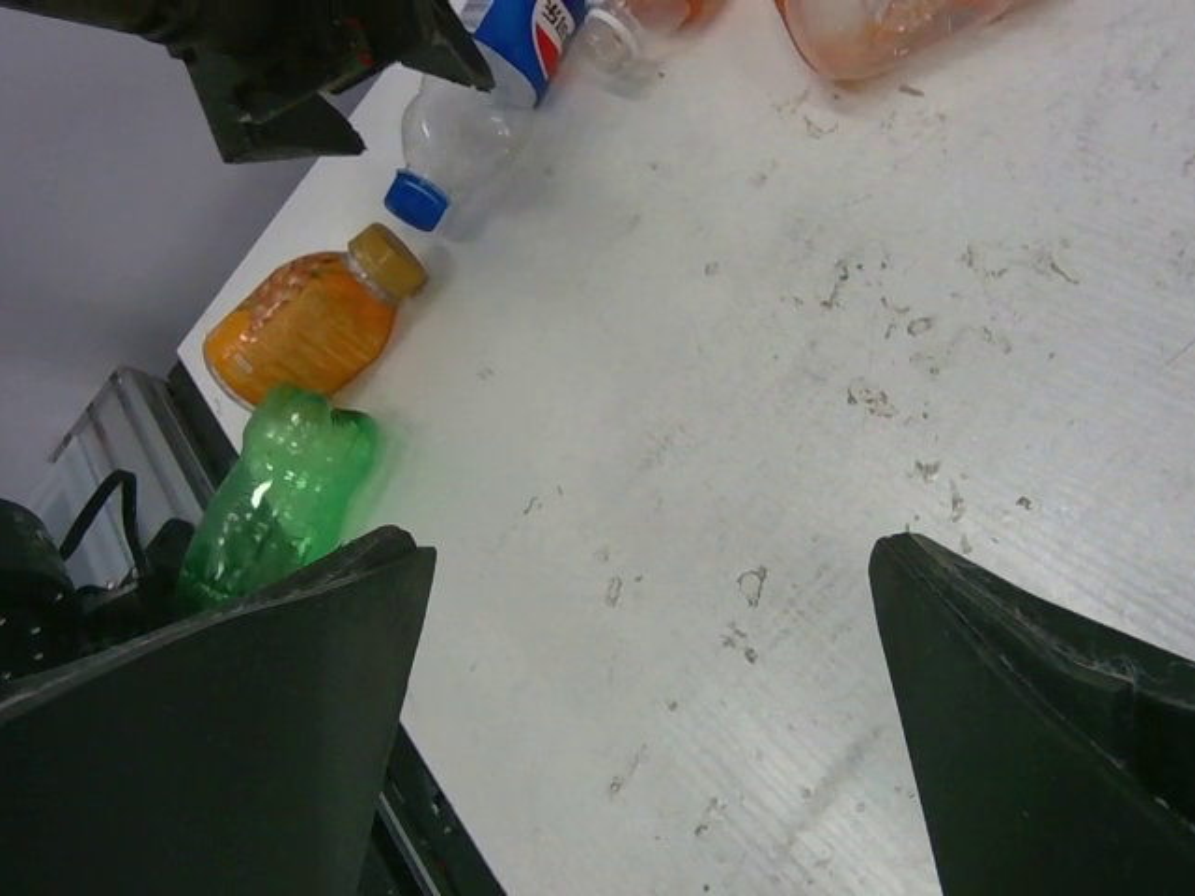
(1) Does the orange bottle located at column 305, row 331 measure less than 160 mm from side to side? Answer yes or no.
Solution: Yes
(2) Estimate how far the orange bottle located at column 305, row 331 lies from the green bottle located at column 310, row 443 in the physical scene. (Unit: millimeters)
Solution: My estimate is 70 mm.
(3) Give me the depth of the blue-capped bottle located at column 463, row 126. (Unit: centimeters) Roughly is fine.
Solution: The camera is 44 cm from the blue-capped bottle located at column 463, row 126.
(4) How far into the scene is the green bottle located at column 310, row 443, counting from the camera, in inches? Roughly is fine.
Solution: 15 in or so.
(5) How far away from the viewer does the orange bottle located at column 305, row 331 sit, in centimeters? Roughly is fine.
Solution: 42 cm from the camera.
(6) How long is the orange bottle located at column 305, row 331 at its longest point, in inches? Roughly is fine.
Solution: It comes to about 5 in.
